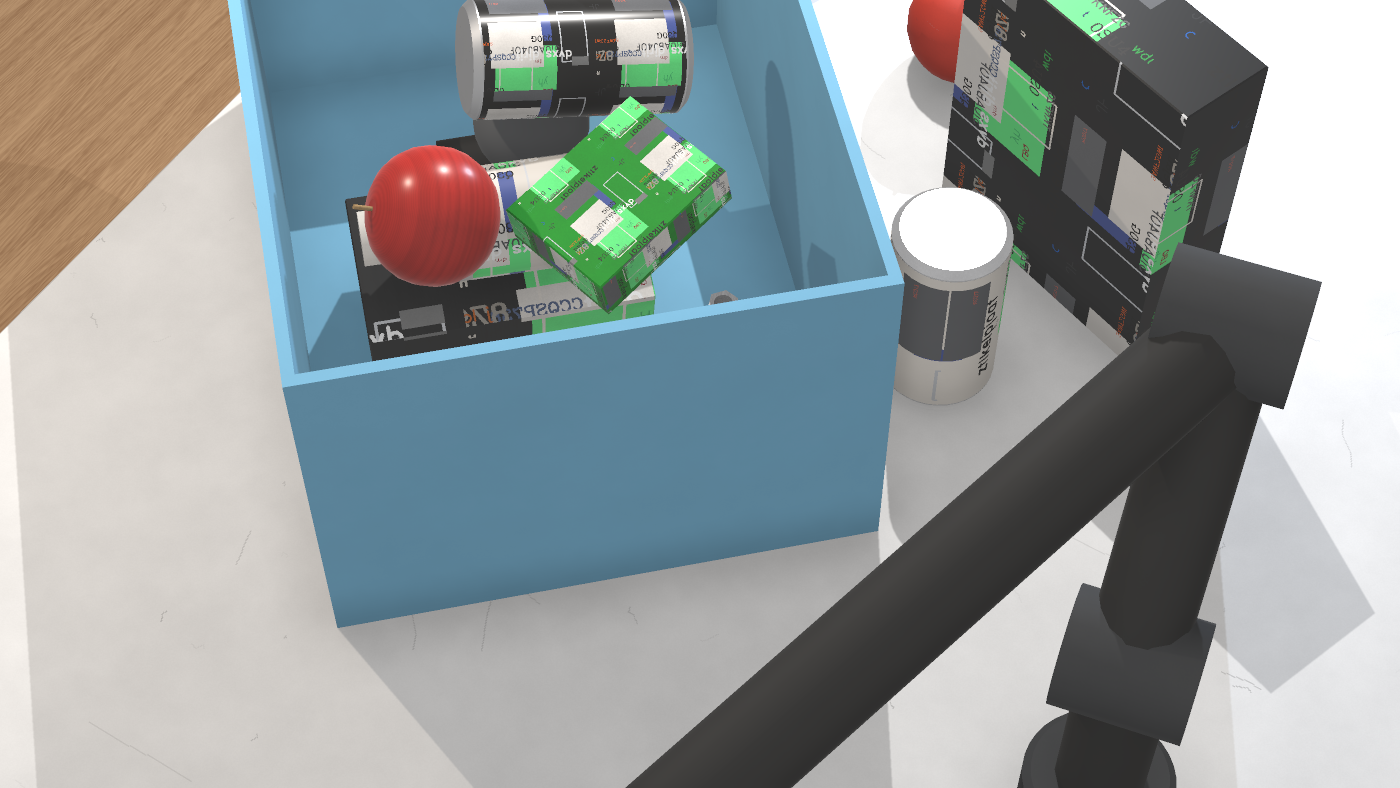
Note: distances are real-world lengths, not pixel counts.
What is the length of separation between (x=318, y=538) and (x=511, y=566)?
0.11 m

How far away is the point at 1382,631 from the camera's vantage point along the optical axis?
4.428 ft

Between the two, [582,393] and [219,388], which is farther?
[219,388]

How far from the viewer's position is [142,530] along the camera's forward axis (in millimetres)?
1387

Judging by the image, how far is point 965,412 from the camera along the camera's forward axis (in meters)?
1.43

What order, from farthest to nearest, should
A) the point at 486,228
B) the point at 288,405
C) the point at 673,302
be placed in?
the point at 673,302, the point at 486,228, the point at 288,405

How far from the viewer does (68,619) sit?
1.35 m

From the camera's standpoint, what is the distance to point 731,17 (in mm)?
1547

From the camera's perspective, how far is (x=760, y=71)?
1475 millimetres

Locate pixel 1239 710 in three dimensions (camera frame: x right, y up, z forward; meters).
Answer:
(0.284, -0.167, 1.322)

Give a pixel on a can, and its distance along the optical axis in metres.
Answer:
[572,57], 1.353 metres

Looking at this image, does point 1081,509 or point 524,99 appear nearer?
point 1081,509

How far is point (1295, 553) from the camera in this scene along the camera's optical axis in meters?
1.38

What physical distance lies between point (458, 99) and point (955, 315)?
384mm

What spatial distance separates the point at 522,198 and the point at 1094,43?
0.31m

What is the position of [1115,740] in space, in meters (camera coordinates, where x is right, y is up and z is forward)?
(0.196, -0.164, 1.186)

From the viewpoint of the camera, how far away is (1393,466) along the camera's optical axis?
4.634 ft

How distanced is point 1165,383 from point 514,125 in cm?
47.4
